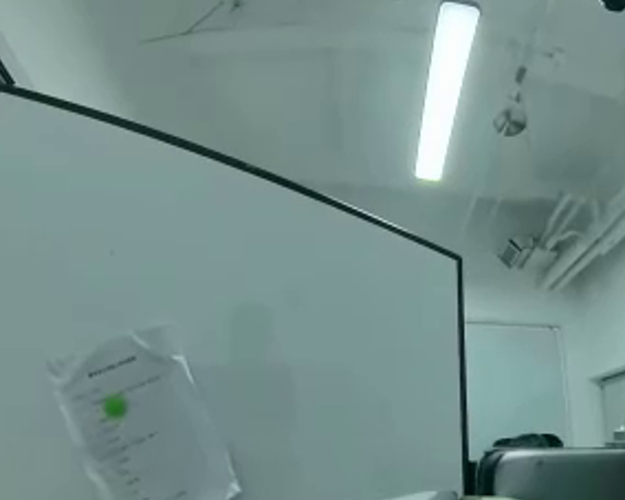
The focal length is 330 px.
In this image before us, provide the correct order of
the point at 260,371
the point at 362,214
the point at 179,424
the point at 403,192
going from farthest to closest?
1. the point at 403,192
2. the point at 362,214
3. the point at 260,371
4. the point at 179,424

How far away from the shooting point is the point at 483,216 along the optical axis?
3.088 meters

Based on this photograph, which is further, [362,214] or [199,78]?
[199,78]

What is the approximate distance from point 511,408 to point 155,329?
9.459 ft

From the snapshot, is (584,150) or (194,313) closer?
(194,313)

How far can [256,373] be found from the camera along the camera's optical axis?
1.837ft

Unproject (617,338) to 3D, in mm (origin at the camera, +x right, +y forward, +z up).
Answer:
(2625, 2008, -679)

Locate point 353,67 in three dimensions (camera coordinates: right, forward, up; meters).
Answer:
(0.209, 2.379, 1.308)

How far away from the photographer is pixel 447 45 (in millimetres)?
1441

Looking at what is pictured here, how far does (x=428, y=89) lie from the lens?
1674 mm

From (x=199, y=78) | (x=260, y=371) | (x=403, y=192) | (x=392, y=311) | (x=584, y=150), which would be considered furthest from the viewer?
(x=403, y=192)

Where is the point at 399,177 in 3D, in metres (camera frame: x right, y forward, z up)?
(0.768, 3.102, 0.697)

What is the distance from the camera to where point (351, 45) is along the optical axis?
88.39 inches

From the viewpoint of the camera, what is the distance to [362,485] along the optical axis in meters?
0.511

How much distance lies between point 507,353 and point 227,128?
126.80 inches

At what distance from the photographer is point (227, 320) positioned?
23.15 inches

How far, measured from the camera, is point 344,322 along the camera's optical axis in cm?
66.0

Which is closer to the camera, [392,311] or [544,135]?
[392,311]

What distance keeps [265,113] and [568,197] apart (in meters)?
2.633

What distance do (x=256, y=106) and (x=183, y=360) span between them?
8.802 ft

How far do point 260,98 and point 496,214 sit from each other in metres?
2.349

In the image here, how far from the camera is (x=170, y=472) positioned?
442mm

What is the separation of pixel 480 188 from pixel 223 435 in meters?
3.003
